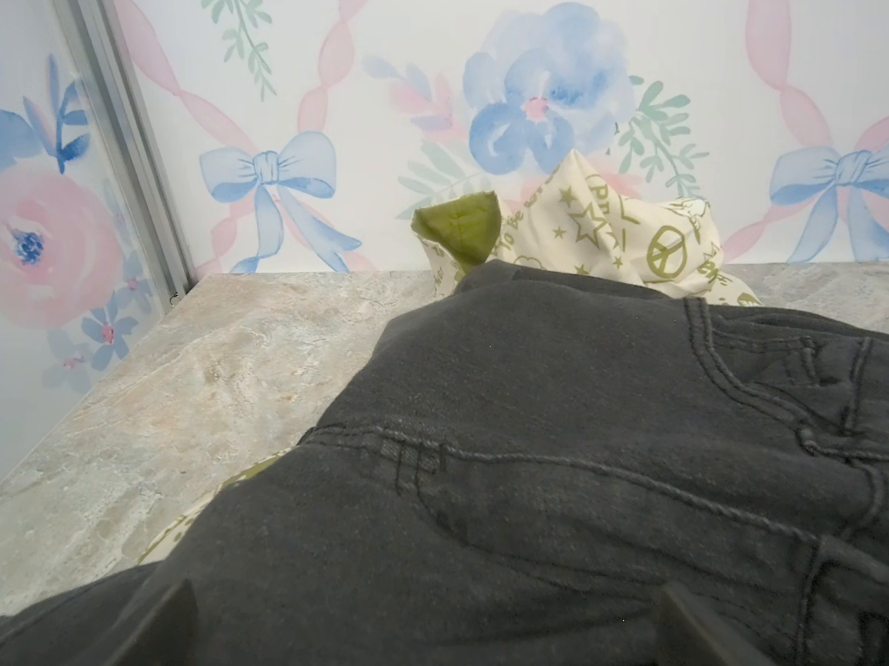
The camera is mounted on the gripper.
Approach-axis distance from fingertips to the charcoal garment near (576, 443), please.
About 6.1 cm.

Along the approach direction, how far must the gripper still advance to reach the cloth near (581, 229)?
About 22.0 cm.

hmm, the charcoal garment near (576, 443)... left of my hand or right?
Right.

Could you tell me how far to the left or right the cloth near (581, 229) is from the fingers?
Right: 9.9 cm.

